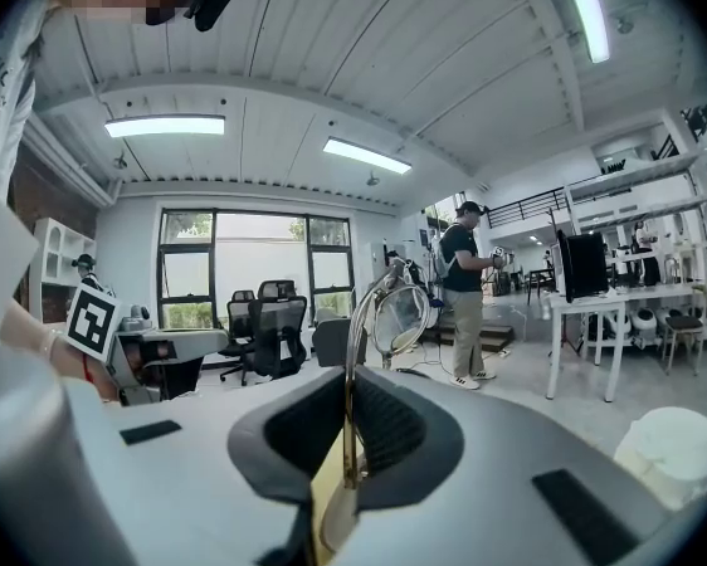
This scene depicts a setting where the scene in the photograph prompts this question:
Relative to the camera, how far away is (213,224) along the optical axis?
2.629 metres

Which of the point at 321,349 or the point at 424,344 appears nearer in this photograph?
the point at 321,349

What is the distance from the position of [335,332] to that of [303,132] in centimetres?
219.3

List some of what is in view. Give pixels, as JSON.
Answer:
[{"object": "white bucket", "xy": [668, 448]}]

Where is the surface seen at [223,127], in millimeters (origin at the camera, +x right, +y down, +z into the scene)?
(-1134, -1346, 1160)

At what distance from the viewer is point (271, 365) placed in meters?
1.425

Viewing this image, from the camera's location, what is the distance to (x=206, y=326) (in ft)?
8.343

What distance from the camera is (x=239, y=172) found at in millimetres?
2299

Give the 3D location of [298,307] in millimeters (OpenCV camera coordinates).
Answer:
(-479, 217, 1626)

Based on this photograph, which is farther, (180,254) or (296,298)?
(180,254)

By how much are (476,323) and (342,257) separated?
2833 mm

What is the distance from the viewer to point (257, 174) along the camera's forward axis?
7.978ft

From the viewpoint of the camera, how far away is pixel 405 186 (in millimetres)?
3302

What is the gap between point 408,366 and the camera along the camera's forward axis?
85.58 inches

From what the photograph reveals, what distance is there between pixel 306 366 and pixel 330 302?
4.700 feet

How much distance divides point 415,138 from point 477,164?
1410mm

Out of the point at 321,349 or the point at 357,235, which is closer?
the point at 321,349

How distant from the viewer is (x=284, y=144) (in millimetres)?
1934
